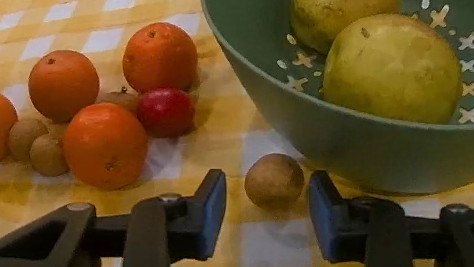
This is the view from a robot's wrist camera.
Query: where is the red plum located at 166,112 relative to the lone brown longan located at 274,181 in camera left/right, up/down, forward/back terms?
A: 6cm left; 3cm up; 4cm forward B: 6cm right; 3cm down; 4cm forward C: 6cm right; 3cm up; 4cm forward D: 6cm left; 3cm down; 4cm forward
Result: A
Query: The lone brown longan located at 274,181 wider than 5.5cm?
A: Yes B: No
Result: B
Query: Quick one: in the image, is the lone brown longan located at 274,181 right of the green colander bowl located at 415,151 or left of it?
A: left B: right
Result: A
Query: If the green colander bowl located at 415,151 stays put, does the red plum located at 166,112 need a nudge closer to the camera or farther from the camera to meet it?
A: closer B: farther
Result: A
